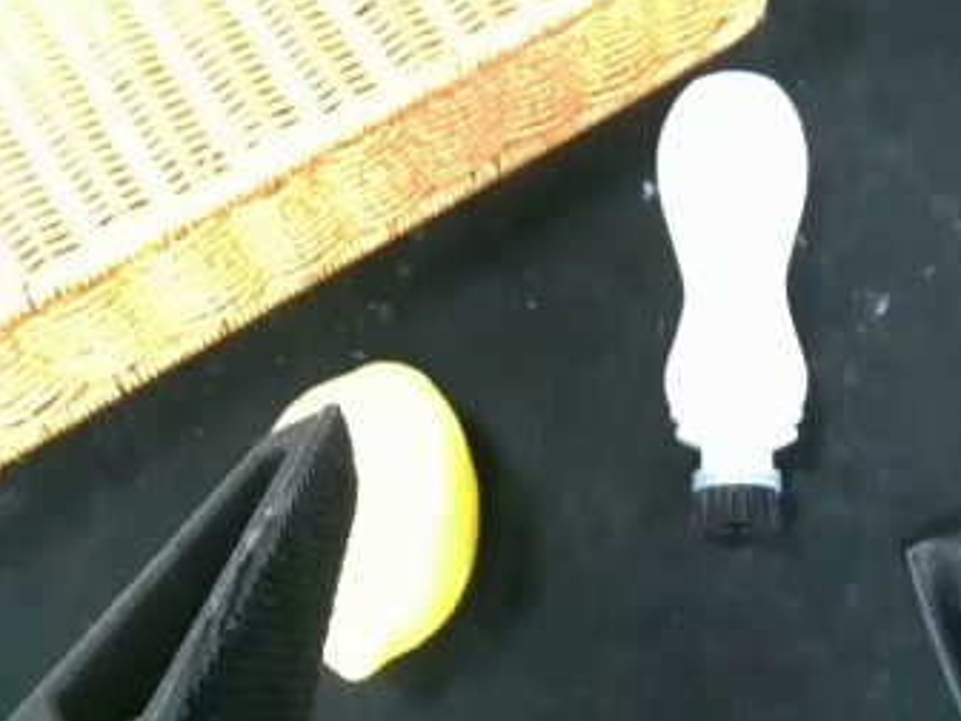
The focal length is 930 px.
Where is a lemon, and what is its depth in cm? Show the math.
Pixel: (404, 516)
Opposite edges: (359, 371), (417, 645)
Size in the image = √((417 - 359)² + (645 - 371)²) = 280 px
Actual size ≈ 8.0 cm
Distance = focal length × actual size / size in the image = 930 × 8.0 / 280 = 26.6 cm
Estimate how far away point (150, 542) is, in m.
0.292
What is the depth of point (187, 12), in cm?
33.8
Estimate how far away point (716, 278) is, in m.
0.291
